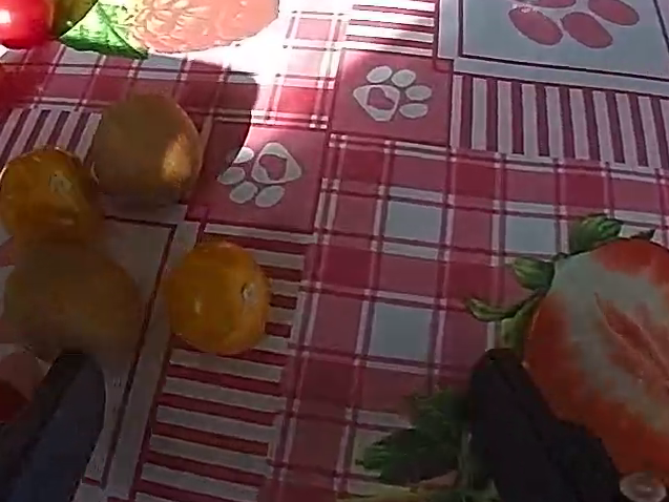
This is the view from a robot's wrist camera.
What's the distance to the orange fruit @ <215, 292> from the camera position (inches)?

About 4.7 in.

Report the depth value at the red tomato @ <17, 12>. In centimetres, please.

The camera is 17.2 cm from the red tomato @ <17, 12>.

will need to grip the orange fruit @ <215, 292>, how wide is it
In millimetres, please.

Around 20 mm, I'd say.

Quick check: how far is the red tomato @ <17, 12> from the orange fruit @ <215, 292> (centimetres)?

Roughly 11.1 cm.

